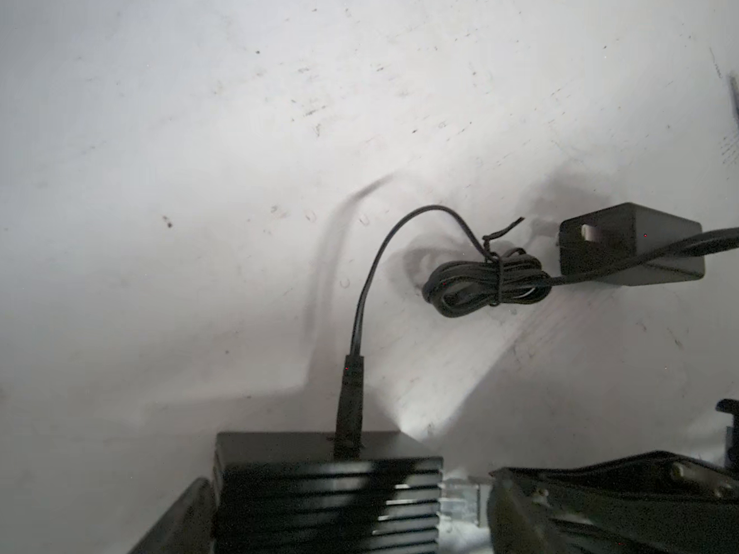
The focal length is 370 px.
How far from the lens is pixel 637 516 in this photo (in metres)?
0.115

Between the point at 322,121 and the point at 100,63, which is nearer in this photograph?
the point at 100,63

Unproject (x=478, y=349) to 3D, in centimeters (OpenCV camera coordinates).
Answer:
(4.5, 2.8, 16.0)

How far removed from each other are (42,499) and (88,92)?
4.25 inches

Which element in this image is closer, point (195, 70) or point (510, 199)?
point (195, 70)

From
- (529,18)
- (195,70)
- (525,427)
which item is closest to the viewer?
(195,70)

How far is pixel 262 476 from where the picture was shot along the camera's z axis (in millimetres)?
94

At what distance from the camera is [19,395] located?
0.095 metres

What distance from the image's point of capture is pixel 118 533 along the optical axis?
0.102 metres

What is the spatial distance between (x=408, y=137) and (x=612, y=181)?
0.420 feet

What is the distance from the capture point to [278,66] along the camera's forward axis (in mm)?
135

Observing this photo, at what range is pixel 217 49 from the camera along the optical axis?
0.414ft

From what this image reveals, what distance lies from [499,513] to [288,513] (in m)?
0.053

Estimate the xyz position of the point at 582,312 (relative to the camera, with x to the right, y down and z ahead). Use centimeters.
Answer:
(10.4, 1.6, 19.0)

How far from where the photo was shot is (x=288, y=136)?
13.3 centimetres

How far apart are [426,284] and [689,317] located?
18.4 centimetres

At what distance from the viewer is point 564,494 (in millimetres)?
126

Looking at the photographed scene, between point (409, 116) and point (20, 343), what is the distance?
148 mm

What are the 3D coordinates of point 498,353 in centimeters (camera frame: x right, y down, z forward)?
(5.5, 3.1, 16.5)

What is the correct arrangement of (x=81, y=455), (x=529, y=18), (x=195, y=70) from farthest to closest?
(x=529, y=18), (x=195, y=70), (x=81, y=455)

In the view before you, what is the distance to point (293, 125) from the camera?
135mm

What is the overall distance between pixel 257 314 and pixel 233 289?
0.036ft
